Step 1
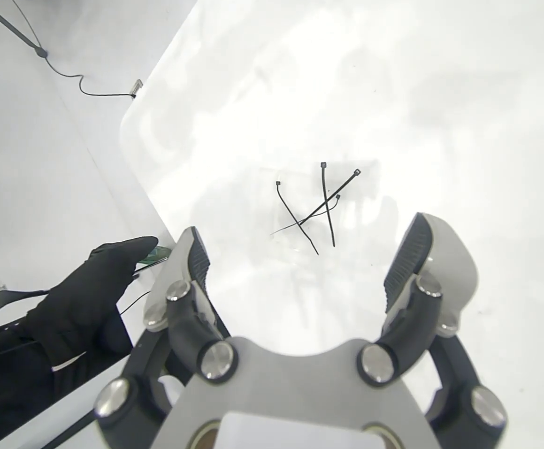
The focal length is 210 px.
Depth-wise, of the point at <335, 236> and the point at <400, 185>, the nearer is the point at <400, 185>.
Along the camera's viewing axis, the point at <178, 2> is 107.6 centimeters out.
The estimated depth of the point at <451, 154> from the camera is 16.3 centimeters.
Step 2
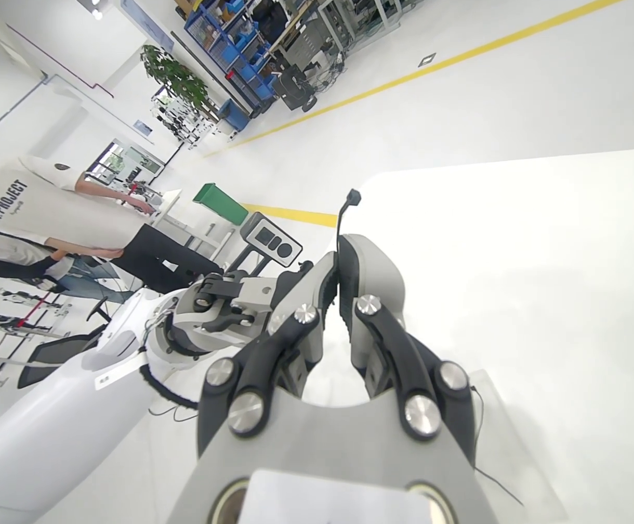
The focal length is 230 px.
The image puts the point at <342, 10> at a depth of 294.5 centimeters.
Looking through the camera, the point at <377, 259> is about 9.7 centimeters away.
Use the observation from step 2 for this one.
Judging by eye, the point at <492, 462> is 20.0 centimeters from the camera.
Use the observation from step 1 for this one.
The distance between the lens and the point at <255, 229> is 26.9 centimeters.
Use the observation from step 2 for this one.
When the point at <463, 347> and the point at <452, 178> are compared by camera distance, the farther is the point at <452, 178>.
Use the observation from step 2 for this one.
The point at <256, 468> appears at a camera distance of 5.5 centimeters.
